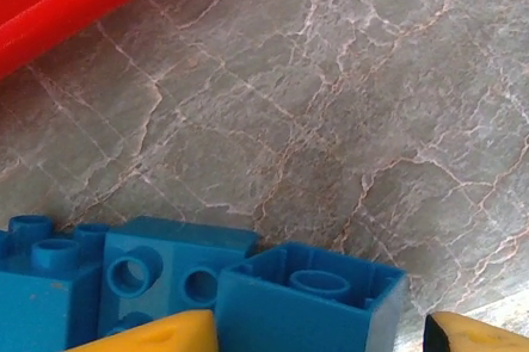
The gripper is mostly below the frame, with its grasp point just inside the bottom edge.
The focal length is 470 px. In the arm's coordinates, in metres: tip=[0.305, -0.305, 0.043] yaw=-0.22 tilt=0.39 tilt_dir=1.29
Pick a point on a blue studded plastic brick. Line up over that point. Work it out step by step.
Blue studded plastic brick: pixel (308, 315)
Spot straight below the gripper: (323, 338)
Gap right in the image ~ -0.003 m
Gap up in the image ~ 0.009 m
Image right, in the arm's axes = (cos(yaw), sin(yaw)) = (cos(-0.22), sin(-0.22)) = (0.976, -0.218)
Image up, in the arm's axes = (-sin(yaw), cos(yaw)) = (0.218, 0.976)
Move = gap right * image right + gap up * image up = -0.003 * (0.976, -0.218) + 0.009 * (0.218, 0.976) = (-0.001, 0.009) m
Target = tip + move = (0.305, -0.305) + (-0.001, 0.009) = (0.304, -0.296) m
Length of the move = sqrt((-0.001)**2 + 0.009**2) = 0.009 m
Lined up already (within 0.02 m)? 0.009 < 0.02, so yes
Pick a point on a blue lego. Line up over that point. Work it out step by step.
Blue lego: pixel (19, 285)
Spot straight below the gripper: (323, 338)
Gap right in the image ~ -0.060 m
Gap up in the image ~ 0.012 m
Image right, in the arm's axes = (cos(yaw), sin(yaw)) = (cos(-0.22), sin(-0.22)) = (0.976, -0.218)
Image up, in the arm's axes = (-sin(yaw), cos(yaw)) = (0.218, 0.976)
Move = gap right * image right + gap up * image up = -0.060 * (0.976, -0.218) + 0.012 * (0.218, 0.976) = (-0.056, 0.025) m
Target = tip + move = (0.305, -0.305) + (-0.056, 0.025) = (0.249, -0.280) m
Length of the move = sqrt((-0.056)**2 + 0.025**2) = 0.061 m
Lined up already (within 0.02 m)? 0.061 >= 0.02, so no
